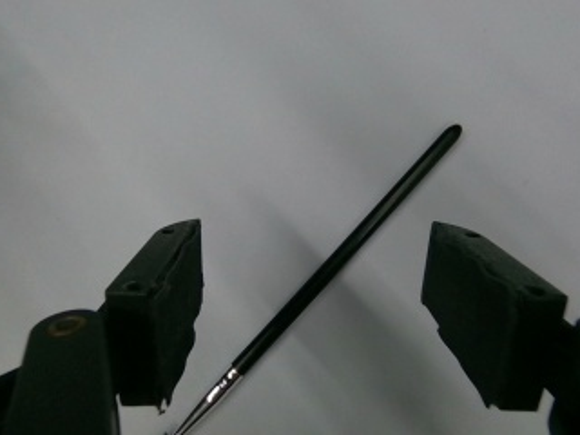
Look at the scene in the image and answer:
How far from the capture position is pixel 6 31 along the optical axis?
17.9 centimetres

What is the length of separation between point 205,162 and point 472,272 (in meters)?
0.11

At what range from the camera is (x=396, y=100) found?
0.497ft

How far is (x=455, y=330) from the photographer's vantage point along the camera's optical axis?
3.46 inches

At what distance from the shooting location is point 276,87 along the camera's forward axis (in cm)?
15.8

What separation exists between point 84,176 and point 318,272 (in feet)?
0.34

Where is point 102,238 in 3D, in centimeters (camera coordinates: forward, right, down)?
(15.1, -7.3, 0.8)

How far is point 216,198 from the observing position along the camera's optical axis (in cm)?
15.0

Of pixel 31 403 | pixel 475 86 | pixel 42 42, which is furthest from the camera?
pixel 42 42

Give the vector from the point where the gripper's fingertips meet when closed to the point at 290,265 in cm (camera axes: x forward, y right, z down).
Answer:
(2.8, -0.4, 1.1)

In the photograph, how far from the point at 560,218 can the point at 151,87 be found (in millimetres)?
162

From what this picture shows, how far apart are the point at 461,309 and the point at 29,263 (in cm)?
15.4

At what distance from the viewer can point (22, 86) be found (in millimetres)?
171

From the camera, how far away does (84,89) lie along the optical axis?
0.548ft

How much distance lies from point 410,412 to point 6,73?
0.710ft

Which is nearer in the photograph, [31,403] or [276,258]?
[31,403]

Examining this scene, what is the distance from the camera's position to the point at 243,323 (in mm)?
138

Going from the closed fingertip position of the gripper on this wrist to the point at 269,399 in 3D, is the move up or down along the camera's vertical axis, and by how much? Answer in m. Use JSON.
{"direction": "down", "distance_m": 0.055}

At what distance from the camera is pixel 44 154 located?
162mm

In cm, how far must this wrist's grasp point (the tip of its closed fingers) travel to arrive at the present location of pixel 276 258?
3.2

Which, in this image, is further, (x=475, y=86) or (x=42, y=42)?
(x=42, y=42)

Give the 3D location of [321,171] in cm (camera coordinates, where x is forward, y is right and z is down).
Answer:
(14.8, 1.2, -1.7)

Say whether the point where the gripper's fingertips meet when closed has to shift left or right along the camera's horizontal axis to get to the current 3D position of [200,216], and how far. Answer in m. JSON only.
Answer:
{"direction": "left", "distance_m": 0.039}

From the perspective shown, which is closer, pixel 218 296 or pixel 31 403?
pixel 31 403

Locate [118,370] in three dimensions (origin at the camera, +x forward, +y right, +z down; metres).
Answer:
(0.067, -0.030, 0.027)

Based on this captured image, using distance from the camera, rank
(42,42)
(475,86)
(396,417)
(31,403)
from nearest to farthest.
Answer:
(31,403)
(396,417)
(475,86)
(42,42)
